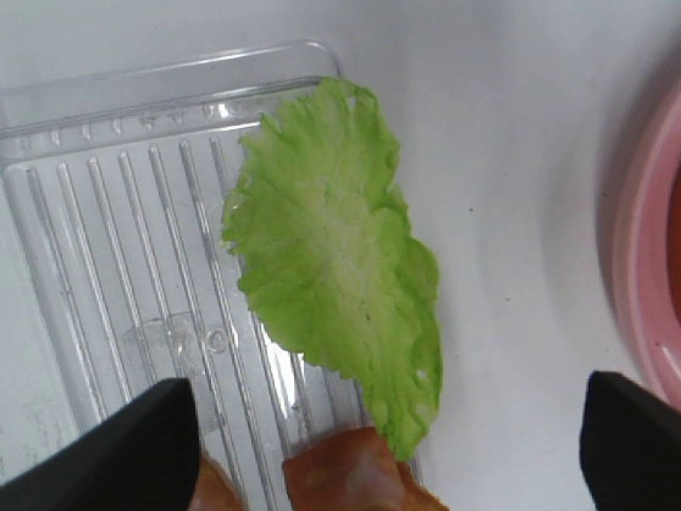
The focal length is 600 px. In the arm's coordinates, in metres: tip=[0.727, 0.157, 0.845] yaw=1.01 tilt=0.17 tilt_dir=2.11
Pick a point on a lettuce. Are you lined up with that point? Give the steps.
Lettuce: pixel (337, 279)
Going straight down, the gripper lands at: (367, 314)
Gap right in the picture ≈ -0.009 m
Gap up in the picture ≈ 0.006 m
Picture right, in the arm's axes = (cos(yaw), sin(yaw)) = (cos(1.01), sin(1.01)) = (0.532, 0.847)
Picture up, in the arm's axes = (-sin(yaw), cos(yaw)) = (-0.847, 0.532)
Move = gap right · picture right + gap up · picture up = -0.009 · (0.532, 0.847) + 0.006 · (-0.847, 0.532) = (-0.010, -0.004) m
Target = tip + move = (0.727, 0.157) + (-0.010, -0.004) = (0.717, 0.153) m
Distance to move = √((-0.010)² + (-0.004)²) = 0.011 m
Lined up (within 0.02 m)? 0.011 < 0.02, so yes
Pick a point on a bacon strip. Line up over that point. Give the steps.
Bacon strip: pixel (348, 484)
Going straight down, the gripper lands at: (367, 314)
Gap right in the picture ≈ -0.004 m
Gap up in the picture ≈ -0.084 m
Picture right, in the arm's axes = (cos(yaw), sin(yaw)) = (cos(1.01), sin(1.01)) = (0.532, 0.847)
Picture up, in the arm's axes = (-sin(yaw), cos(yaw)) = (-0.847, 0.532)
Move = gap right · picture right + gap up · picture up = -0.004 · (0.532, 0.847) + (-0.084) · (-0.847, 0.532) = (0.069, -0.048) m
Target = tip + move = (0.727, 0.157) + (0.069, -0.048) = (0.796, 0.109) m
Distance to move = √(0.069² + (-0.048)²) = 0.084 m
Lined up already (within 0.02 m)? 0.084 ≥ 0.02, so no
